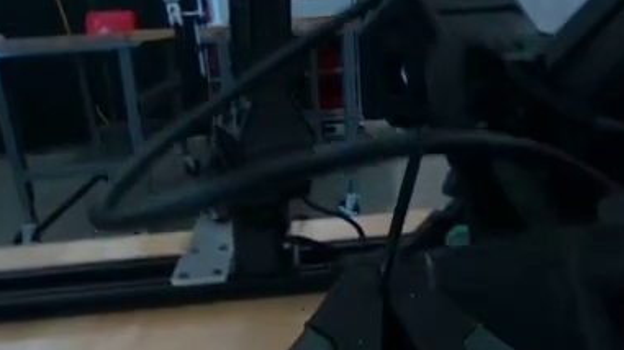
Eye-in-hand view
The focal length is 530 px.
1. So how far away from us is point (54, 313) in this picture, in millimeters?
469mm from the camera.
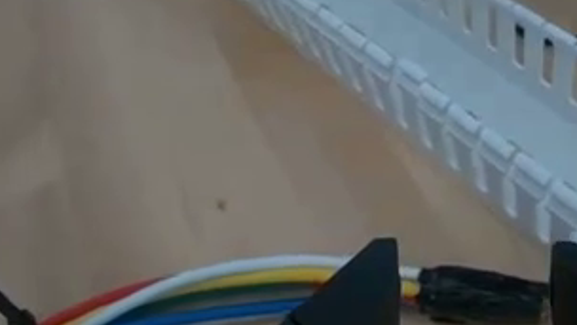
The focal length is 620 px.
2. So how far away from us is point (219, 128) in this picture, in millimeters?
289mm from the camera.
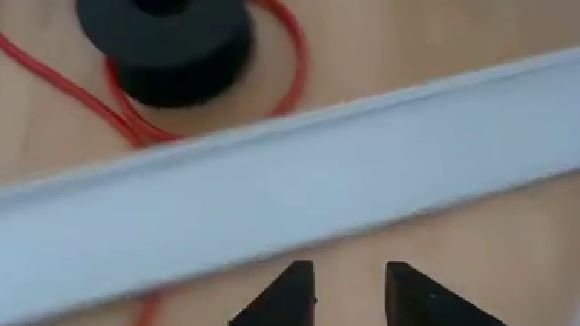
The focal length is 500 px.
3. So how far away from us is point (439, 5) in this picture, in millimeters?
228mm from the camera.
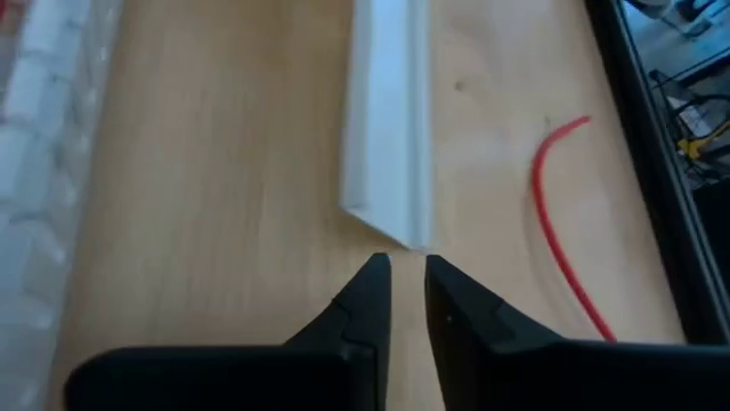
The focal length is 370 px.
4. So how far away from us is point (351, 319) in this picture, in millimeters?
66mm from the camera.
